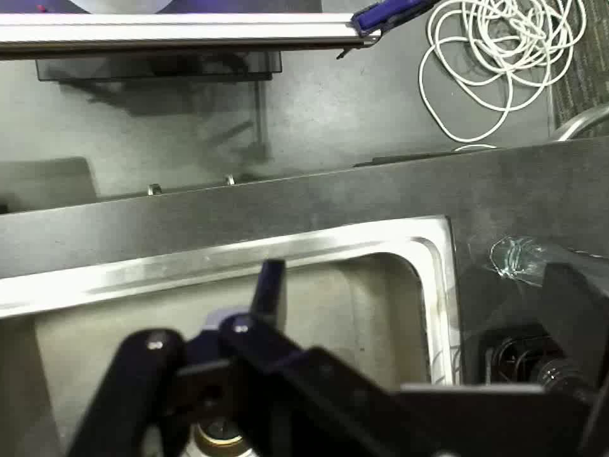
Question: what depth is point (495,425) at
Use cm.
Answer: 8.3 centimetres

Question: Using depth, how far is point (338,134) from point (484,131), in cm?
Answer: 48.3 centimetres

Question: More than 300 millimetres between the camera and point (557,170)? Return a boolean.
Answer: true

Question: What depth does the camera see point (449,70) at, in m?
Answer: 1.392 metres

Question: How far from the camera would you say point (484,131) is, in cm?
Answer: 144.8 centimetres

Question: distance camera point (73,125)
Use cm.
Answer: 123.5 centimetres

